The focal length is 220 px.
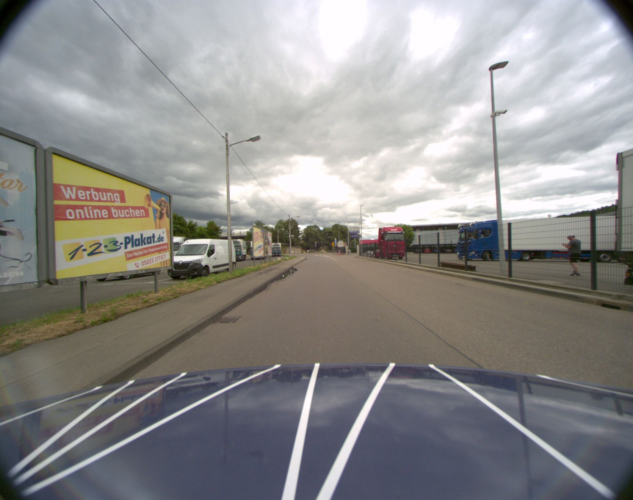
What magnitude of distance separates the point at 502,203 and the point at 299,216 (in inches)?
1417

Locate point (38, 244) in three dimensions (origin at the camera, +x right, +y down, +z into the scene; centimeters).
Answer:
(-530, -15, 422)

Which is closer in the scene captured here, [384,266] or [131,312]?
[131,312]

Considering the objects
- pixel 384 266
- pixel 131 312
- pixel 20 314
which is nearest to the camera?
pixel 131 312

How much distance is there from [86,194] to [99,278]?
6.57 ft

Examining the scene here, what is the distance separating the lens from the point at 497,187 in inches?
372

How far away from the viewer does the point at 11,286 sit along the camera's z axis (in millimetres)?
3871

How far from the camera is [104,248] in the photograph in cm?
559

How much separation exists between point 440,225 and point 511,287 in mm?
81836

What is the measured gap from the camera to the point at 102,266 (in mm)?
5529

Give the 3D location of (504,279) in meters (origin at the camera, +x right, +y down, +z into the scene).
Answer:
(7.34, 1.06, 8.75)

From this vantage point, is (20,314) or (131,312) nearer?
(131,312)

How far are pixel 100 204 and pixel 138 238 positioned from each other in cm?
141

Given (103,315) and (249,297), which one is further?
(249,297)

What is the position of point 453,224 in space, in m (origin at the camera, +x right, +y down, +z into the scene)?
(48.04, -9.73, 78.83)

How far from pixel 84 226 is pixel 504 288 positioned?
12533mm

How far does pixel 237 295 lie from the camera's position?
8.14 metres

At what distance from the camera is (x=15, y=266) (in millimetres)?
3929

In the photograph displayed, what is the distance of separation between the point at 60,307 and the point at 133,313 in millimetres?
3807

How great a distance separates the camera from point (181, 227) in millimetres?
63126

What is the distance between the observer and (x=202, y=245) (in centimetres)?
1375

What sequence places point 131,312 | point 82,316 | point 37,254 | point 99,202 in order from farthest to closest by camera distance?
point 131,312 > point 99,202 > point 82,316 > point 37,254

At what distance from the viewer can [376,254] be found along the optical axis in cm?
2831
